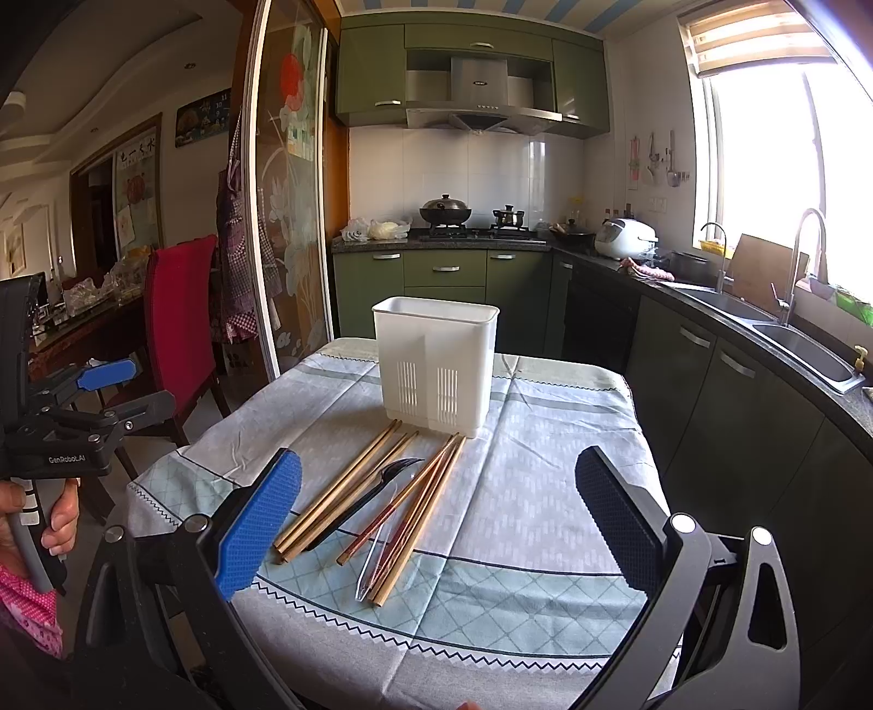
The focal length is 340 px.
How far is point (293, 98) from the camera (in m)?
0.988
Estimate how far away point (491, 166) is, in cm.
204.7
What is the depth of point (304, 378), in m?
0.564
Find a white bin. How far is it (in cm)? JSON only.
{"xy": [435, 346], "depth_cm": 37.6}
